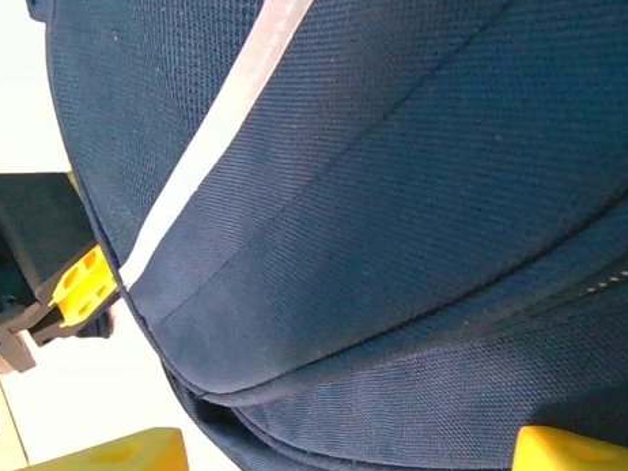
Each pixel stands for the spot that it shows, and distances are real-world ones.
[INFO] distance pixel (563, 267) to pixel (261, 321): 6.8 cm.
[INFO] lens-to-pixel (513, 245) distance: 7.2 cm.
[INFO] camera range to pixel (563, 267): 6.8 cm.
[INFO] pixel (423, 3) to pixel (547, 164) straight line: 2.6 cm.
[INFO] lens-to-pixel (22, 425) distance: 49.6 cm.
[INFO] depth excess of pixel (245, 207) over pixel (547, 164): 4.3 cm.
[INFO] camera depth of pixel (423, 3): 7.0 cm.
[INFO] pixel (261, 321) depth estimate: 11.8 cm.
